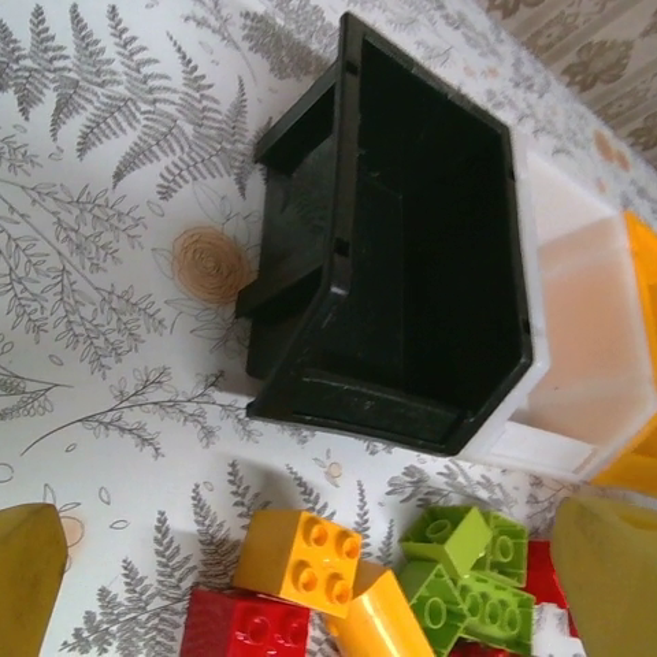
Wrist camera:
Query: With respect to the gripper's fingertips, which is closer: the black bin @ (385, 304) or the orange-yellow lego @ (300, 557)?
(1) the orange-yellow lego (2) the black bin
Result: (1)
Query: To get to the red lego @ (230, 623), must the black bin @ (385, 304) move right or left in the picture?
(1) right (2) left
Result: (2)
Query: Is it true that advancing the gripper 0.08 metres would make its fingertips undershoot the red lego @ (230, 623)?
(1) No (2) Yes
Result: (1)
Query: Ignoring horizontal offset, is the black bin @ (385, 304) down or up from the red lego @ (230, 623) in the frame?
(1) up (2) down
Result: (1)
